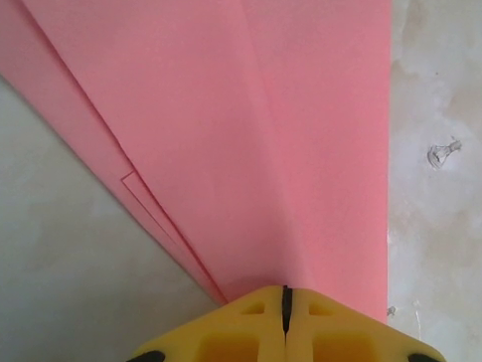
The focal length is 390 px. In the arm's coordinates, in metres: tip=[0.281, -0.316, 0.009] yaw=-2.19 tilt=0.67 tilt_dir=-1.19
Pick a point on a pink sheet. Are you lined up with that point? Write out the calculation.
Pink sheet: pixel (224, 52)
Going straight down, the gripper lands at: (286, 312)
Error right in the image ≈ -0.017 m
Error up in the image ≈ 0.060 m
Image right, in the arm's axes = (cos(yaw), sin(yaw)) = (cos(-2.19), sin(-2.19)) = (-0.580, -0.814)
Image up, in the arm's axes = (-sin(yaw), cos(yaw)) = (0.814, -0.580)
Move = error right * image right + error up * image up = -0.017 * (-0.580, -0.814) + 0.060 * (0.814, -0.580) = (0.059, -0.021) m
Goal = tip + move = (0.281, -0.316) + (0.059, -0.021) = (0.340, -0.337) m
Distance to move = sqrt(0.059^2 + (-0.021)^2) = 0.063 m
Lined up (within 0.02 m)? 0.063 >= 0.02, so no
